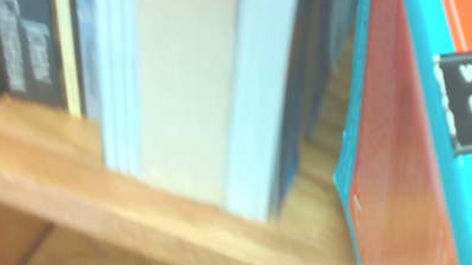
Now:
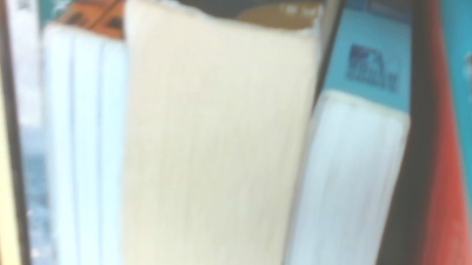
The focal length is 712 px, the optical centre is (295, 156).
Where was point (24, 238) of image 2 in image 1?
[73, 5]
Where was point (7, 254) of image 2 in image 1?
[62, 16]
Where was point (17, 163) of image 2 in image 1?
out of view
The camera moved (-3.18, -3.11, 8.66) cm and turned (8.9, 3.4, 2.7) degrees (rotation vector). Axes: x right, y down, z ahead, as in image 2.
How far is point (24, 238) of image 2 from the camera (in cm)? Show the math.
Same point in image 1: (73, 5)
Lens distortion: small
Without the rotation = (73, 5) rotated by (-8.9, -3.4, -2.7) degrees = (26, 127)
Shift in y = 127 − 238 = -111 px
Pixels from centre = 127 − 156 = -29 px
Depth = (focal length × move down − pixels from centre × move ahead) / shift = (712 × (-3.11) − (-29) × 8.66) / (-111) = (-2214.32 − (-251.14)) / (-111) = -1963.18 / (-111) = 17.7 cm
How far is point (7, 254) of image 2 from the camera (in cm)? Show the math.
Same point in image 1: (62, 16)
Lens distortion: small
Without the rotation = (62, 16) rotated by (-8.9, -3.4, -2.7) degrees = (15, 139)
Shift in y = 139 − 254 = -115 px
Pixels from centre = 139 − 156 = -17 px
Depth = (focal length × move down − pixels from centre × move ahead) / shift = (712 × (-3.11) − (-17) × 8.66) / (-115) = (-2214.32 − (-147.22)) / (-115) = -2067.1 / (-115) = 18.0 cm
